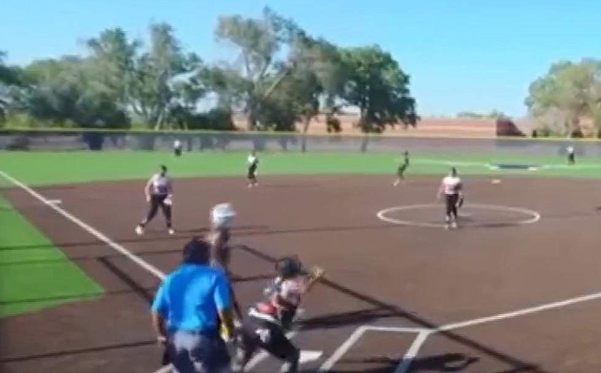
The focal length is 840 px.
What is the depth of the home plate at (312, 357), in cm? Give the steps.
Endpoints: (300, 354), (322, 354)
Real size ≈ 24.5 cm
Size in pixels = 322 − 300 = 22 px
Distance from the camera = focal length × real size ÷ size in pixels = 840 × 24.5 ÷ 22 = 935.5 cm
